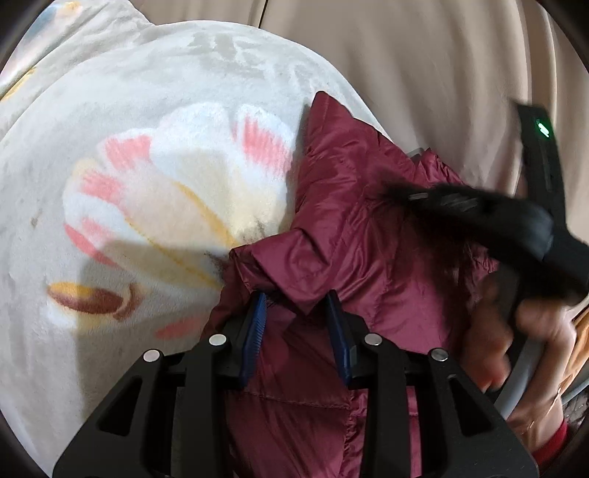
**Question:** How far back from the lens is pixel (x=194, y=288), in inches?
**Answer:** 4.1 in

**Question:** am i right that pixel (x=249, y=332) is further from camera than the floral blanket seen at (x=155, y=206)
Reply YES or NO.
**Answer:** NO

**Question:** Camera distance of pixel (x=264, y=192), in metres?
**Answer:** 0.152 m

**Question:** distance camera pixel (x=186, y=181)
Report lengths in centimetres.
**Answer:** 12.7 cm

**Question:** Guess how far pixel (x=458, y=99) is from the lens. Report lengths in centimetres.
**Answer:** 18.8 cm

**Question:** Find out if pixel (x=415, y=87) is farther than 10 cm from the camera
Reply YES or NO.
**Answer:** YES

